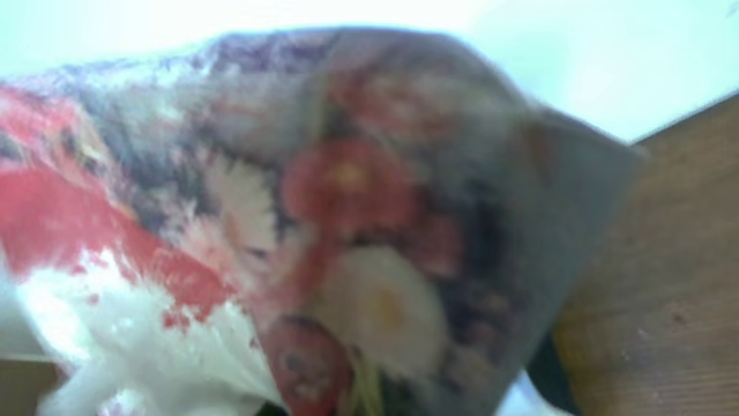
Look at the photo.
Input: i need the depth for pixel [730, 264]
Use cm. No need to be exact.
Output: 16 cm
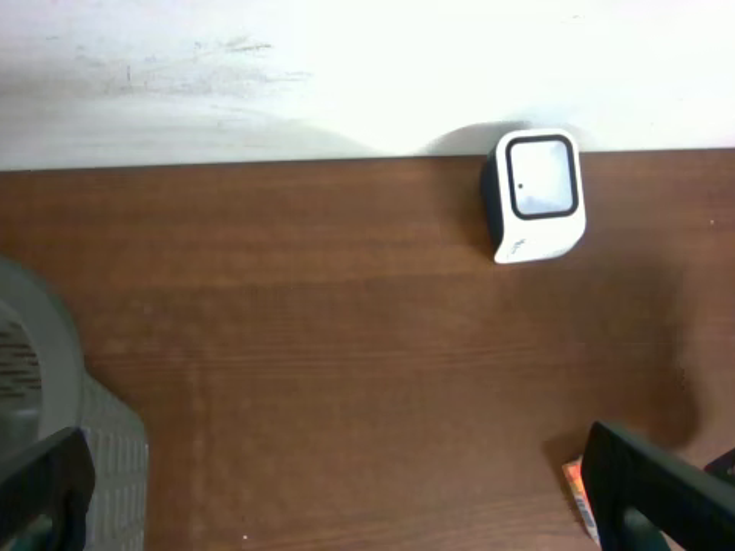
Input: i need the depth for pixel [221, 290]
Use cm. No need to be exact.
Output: 53 cm
